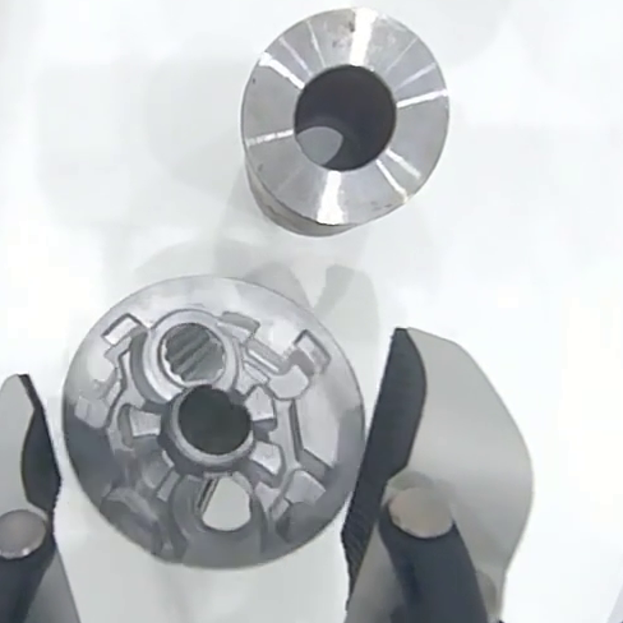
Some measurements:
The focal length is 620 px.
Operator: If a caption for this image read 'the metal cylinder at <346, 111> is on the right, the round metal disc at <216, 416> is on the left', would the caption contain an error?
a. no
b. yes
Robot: a
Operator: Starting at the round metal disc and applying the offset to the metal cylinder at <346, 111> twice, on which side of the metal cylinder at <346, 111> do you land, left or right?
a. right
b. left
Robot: a
